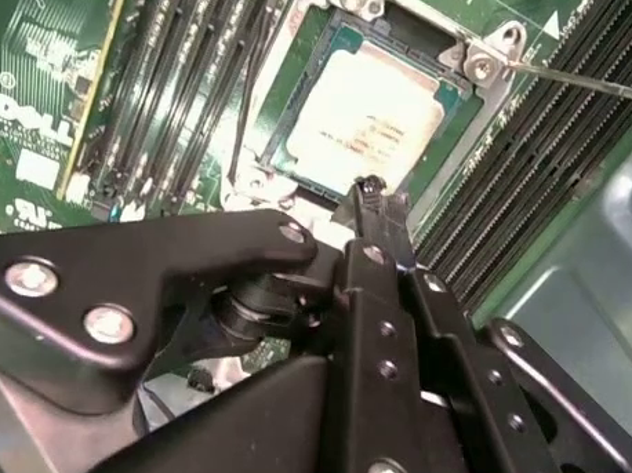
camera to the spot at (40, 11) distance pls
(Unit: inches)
6.7 inches.

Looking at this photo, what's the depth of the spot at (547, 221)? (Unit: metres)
0.203 metres.

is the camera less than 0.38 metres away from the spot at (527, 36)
Yes.

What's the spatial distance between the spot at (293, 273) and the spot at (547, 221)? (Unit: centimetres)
12.9 centimetres.

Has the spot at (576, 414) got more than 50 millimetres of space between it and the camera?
Yes.

